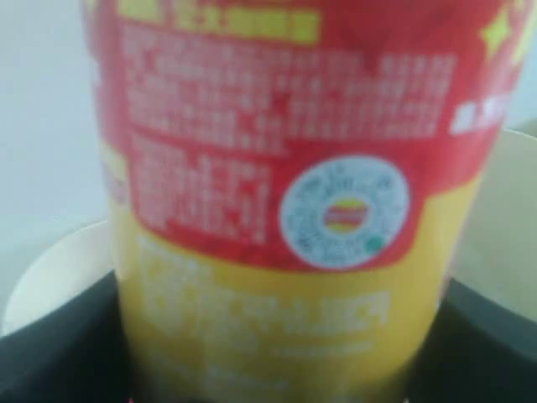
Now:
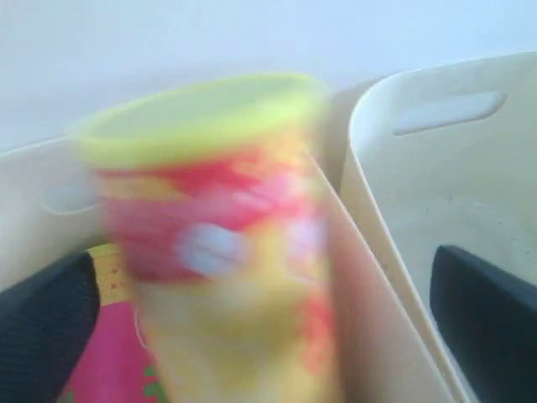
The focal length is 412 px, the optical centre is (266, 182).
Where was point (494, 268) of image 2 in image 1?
on the gripper
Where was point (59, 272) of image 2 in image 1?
on the gripper
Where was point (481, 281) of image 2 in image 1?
on the gripper
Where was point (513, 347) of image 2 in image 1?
on the gripper
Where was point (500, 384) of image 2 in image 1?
on the gripper
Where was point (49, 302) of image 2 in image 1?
on the gripper
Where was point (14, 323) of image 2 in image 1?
on the gripper
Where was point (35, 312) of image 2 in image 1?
on the gripper
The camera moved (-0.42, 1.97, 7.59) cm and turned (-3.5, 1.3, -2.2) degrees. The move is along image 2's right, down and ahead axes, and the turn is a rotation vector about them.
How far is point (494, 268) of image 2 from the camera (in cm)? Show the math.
Match in image 1: it moves with the camera, so can't triangulate
Depth by eye ≈ 10.1 cm
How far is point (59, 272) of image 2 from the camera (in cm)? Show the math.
Match in image 1: it moves with the camera, so can't triangulate
Depth by eye ≈ 9.9 cm
